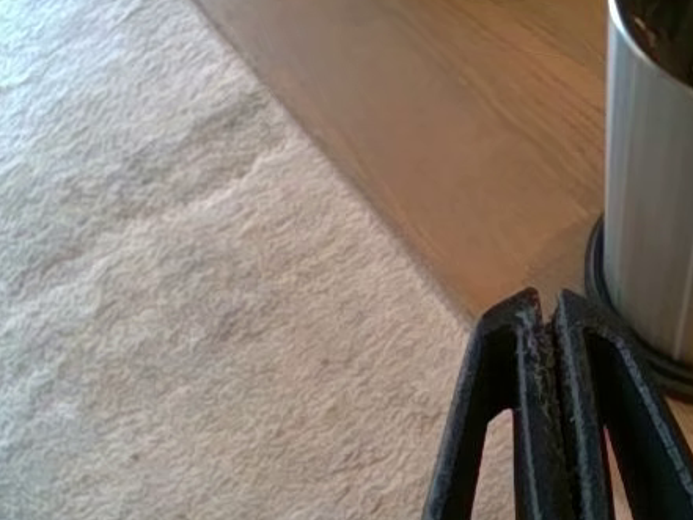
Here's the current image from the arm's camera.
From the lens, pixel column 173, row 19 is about 109 centimeters away.
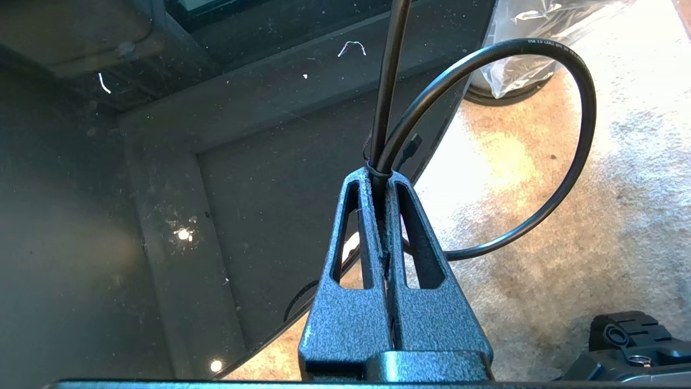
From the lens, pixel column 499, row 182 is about 63 centimeters away.
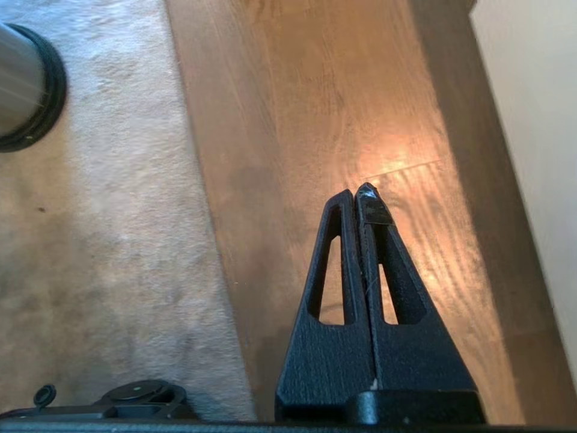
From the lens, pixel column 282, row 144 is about 66 centimeters away.
